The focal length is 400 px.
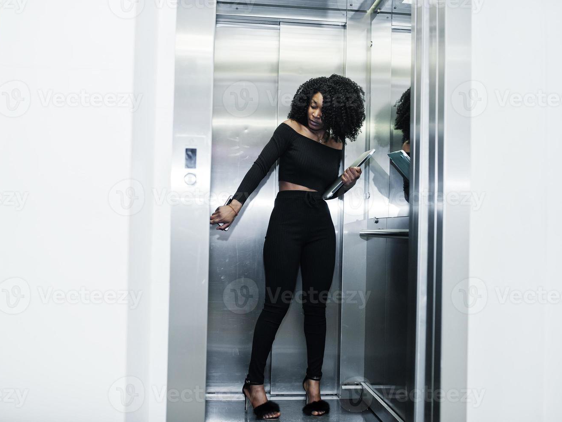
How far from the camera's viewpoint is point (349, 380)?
90.9 inches

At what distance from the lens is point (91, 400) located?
3.88 feet

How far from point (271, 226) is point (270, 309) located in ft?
1.37

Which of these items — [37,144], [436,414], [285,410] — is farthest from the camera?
[285,410]

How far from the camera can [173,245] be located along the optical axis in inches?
51.5

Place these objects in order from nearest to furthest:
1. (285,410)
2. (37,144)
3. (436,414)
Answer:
(37,144) → (436,414) → (285,410)

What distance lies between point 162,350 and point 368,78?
74.3 inches

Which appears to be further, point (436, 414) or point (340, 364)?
point (340, 364)

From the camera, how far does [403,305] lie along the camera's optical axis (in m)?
1.80

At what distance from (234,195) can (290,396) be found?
120 cm

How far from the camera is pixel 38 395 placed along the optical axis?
116 cm

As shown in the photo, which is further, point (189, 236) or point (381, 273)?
point (381, 273)

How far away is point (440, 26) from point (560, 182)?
74 centimetres

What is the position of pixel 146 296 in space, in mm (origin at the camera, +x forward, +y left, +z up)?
(1286, 441, -281)

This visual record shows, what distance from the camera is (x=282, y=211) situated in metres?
2.05

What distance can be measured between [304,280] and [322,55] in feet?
4.49

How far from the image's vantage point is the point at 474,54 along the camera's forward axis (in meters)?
1.46

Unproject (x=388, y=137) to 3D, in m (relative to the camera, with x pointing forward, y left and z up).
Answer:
(2.11, -0.57, 0.39)

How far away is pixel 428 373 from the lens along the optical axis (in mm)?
1470

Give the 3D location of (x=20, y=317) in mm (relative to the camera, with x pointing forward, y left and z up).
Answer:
(1151, 768, -314)

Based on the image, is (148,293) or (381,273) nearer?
(148,293)

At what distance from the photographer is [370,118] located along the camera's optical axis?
7.63ft

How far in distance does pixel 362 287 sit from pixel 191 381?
4.26 feet
